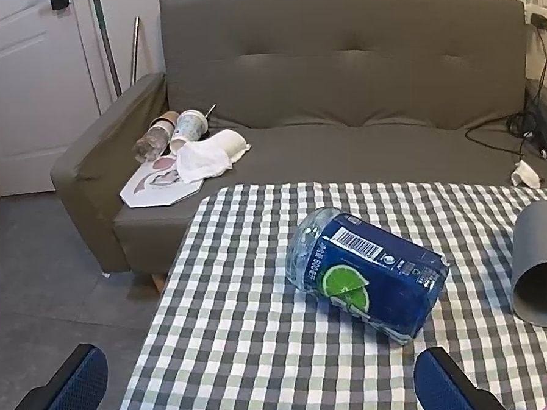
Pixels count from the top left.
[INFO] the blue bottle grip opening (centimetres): 6.3
